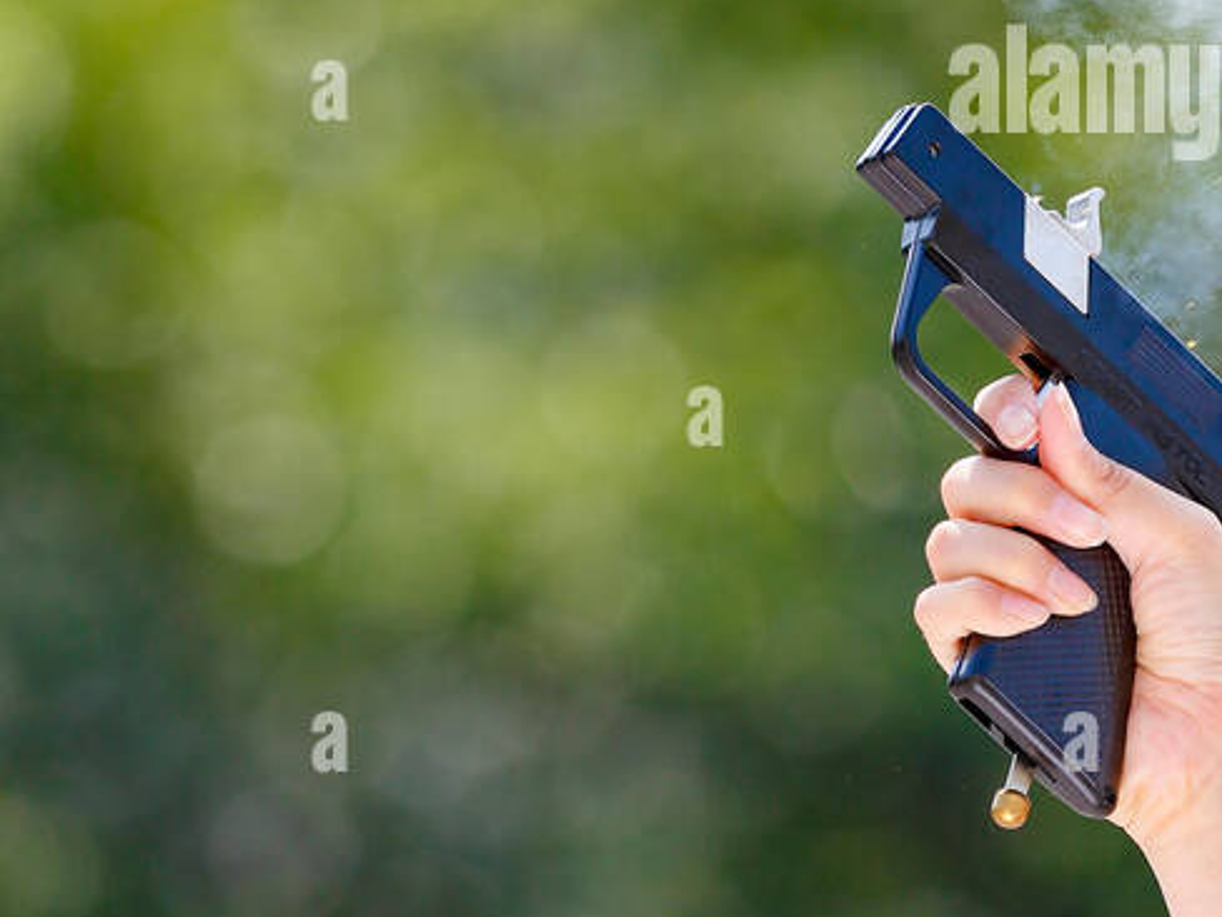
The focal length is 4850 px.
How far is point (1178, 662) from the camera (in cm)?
123.0
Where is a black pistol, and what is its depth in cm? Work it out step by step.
Pixel: (1113, 404)
Edge pixels: (930, 103), (1113, 808)
Apparent size = √((1113 - 930)² + (808 - 103)²) = 728 px
True size ≈ 19.5 cm
Distance from the camera = focal length × true size / apparent size = 4850 × 19.5 / 728 = 129.9 cm
